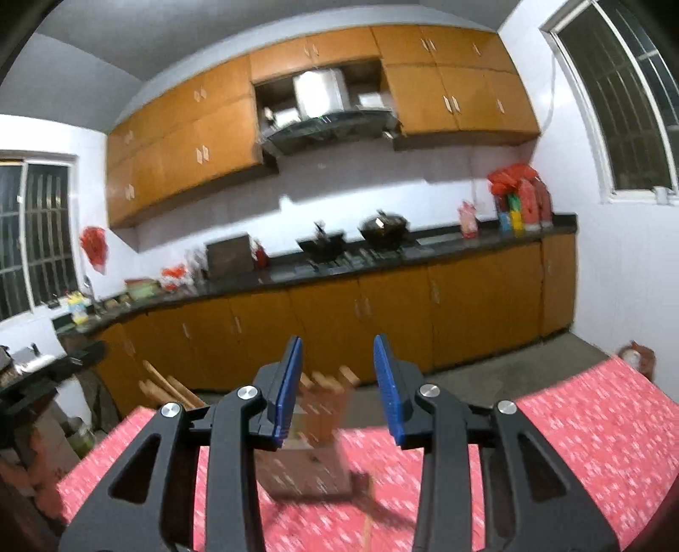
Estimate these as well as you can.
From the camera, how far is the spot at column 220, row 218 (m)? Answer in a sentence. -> The range from the camera to the spot at column 220, row 218 is 1.929 meters.
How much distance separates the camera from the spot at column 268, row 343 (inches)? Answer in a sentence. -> Seen from the camera, the spot at column 268, row 343 lies at a depth of 57.8 inches.
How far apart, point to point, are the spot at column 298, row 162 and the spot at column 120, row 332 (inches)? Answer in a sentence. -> The spot at column 298, row 162 and the spot at column 120, row 332 are 68.5 inches apart.
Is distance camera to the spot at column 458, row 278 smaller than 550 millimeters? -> No
